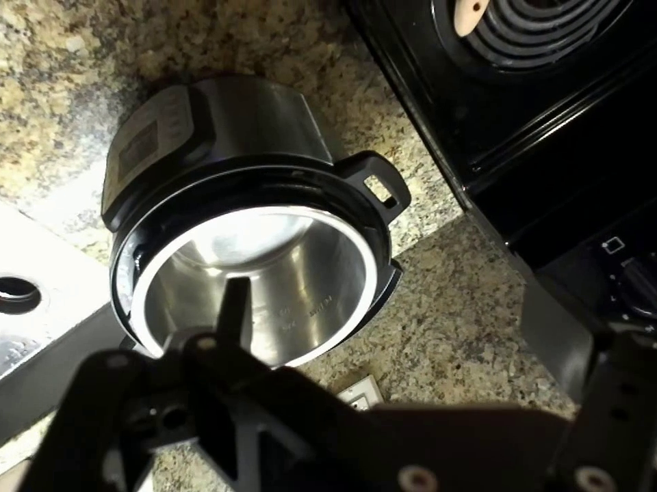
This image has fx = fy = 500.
Compare the shiny steel inner pot at 300,300 with the black coil-burner electric stove at 575,123: which one is closer to the camera?

shiny steel inner pot

How far from the shiny steel inner pot at 300,300 is the stainless-steel sink at 27,369? [m]

0.66

How far are the spot at 571,199 and the black coil-burner electric stove at 575,123 from each other? [m]

0.09

I'd like the distance from the camera to the spot at 515,159. [m]

0.58

Has the spot at 272,303 got more than 0.2 m of space between it and the camera? (Y/N)

Y

How far from the camera would you say the stainless-steel sink at 27,369 is? [m]

0.87

From the camera, how far is the spot at 584,277? [m]

0.47

